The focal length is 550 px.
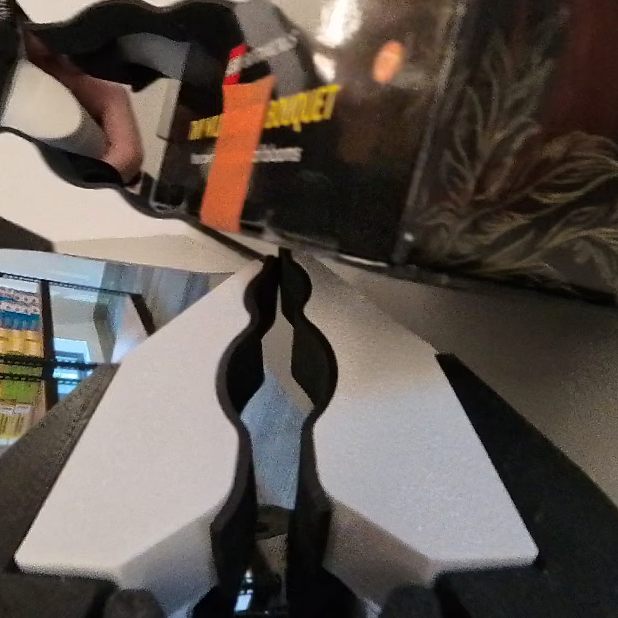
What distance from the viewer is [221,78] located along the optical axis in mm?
138

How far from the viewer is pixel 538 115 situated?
0.257ft

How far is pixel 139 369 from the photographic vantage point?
93 mm

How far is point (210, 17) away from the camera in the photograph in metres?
0.157

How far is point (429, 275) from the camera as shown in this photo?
7.7 centimetres

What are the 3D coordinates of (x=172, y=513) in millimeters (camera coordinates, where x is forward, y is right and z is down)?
(69, -18, 26)

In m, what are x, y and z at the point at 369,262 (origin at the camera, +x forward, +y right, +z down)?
(0.074, 0.008, -0.007)

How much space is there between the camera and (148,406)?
0.085 metres

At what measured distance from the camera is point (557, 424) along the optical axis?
17.1 cm

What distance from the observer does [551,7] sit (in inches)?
2.92

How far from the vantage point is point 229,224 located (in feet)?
0.386
